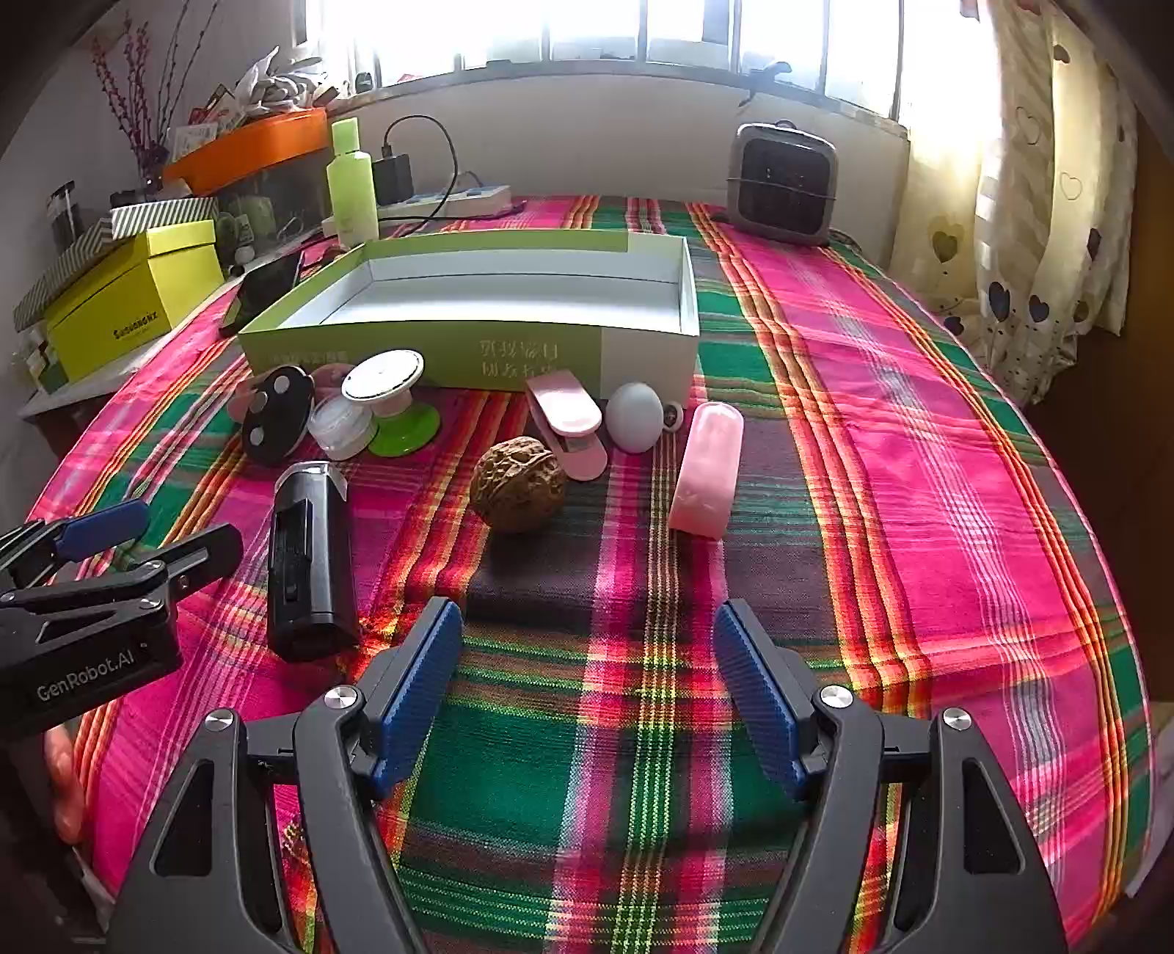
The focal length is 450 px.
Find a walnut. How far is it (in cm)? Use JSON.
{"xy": [519, 481], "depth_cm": 13.1}
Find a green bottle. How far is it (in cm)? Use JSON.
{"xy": [348, 173], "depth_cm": 33.2}
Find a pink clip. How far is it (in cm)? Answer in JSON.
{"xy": [564, 412], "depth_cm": 15.1}
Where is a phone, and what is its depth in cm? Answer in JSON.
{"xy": [266, 282], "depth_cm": 32.1}
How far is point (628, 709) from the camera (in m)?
0.10
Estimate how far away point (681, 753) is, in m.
0.10
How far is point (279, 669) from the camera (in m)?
0.11
